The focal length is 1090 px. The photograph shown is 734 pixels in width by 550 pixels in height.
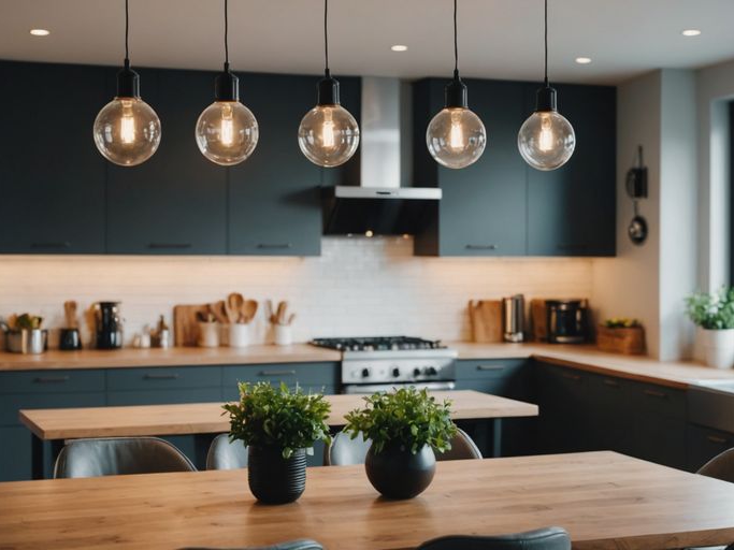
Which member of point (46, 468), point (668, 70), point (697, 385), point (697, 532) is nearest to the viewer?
point (697, 532)

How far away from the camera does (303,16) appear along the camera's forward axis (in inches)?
193

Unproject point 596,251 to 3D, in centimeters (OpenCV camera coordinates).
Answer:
(145, -15, 688)

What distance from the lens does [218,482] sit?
322cm

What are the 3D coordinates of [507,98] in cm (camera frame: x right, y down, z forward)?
(86, -108, 668)

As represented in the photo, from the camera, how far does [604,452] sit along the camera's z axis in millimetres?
3787

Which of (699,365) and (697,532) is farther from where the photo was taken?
(699,365)

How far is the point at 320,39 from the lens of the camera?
5389 mm

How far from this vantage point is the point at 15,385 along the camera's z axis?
18.7 ft

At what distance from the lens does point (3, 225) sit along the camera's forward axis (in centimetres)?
592

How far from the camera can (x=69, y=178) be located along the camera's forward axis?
6020mm

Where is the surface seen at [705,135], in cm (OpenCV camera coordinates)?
(194, -80, 628)

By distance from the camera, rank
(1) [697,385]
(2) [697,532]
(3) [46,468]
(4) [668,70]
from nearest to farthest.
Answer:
(2) [697,532], (3) [46,468], (1) [697,385], (4) [668,70]

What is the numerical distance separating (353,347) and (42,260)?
1.89 metres

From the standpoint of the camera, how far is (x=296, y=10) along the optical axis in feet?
15.6

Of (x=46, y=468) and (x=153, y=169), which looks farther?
(x=153, y=169)

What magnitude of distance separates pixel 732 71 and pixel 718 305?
129cm

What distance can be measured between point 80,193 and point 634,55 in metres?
3.12

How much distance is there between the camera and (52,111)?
5.98 meters

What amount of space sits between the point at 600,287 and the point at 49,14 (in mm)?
3962

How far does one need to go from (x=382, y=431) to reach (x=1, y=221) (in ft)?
12.0

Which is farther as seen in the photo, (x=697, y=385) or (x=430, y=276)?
(x=430, y=276)

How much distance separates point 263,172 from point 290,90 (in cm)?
51
